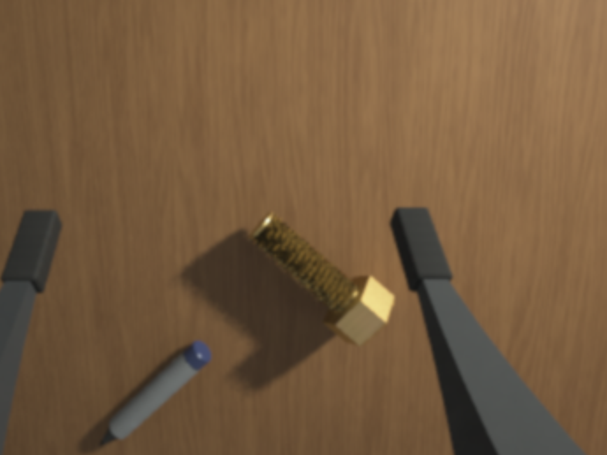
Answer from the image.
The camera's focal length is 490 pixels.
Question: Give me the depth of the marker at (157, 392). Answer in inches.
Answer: 11.4 inches.

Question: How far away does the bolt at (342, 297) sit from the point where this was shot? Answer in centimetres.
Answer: 26.0 centimetres.

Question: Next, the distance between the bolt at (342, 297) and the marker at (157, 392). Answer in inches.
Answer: 4.9 inches.

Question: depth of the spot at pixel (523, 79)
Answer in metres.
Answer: 0.252 metres.

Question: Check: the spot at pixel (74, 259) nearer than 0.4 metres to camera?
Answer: Yes.

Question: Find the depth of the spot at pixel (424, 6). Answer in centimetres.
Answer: 24.2 centimetres.

